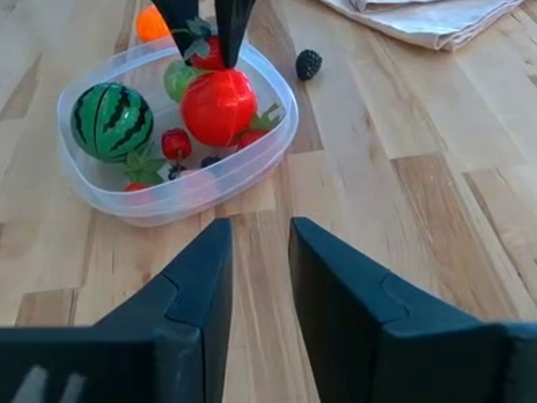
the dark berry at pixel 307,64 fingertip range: 0.300 m
